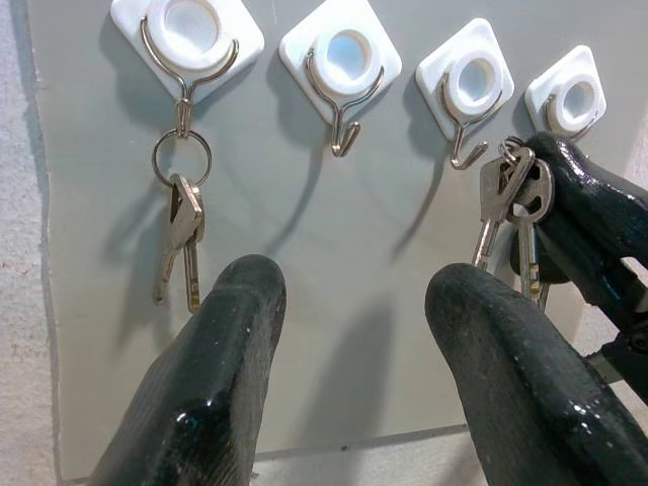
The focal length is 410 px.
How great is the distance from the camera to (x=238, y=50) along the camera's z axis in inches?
6.04

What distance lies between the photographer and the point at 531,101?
0.671ft

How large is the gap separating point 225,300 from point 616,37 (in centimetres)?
24.2

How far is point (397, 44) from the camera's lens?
0.580 ft

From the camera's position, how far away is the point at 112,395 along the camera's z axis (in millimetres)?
184

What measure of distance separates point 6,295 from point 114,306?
1.53 inches

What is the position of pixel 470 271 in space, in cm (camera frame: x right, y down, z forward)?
(3.1, 0.6, 9.1)

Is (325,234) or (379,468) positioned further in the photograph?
(379,468)

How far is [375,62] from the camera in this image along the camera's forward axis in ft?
0.556

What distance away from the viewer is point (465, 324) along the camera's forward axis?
0.083 meters

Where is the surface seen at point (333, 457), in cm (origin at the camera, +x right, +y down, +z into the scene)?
(0.3, 12.5, 24.0)

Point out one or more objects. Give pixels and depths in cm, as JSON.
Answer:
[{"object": "keys", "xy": [514, 197], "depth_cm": 16.3}]

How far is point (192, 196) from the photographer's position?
0.497 ft

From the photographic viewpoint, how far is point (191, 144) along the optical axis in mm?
162

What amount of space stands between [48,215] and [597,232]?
0.664 ft

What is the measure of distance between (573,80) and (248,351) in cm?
21.4

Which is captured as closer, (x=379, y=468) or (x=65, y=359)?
(x=65, y=359)
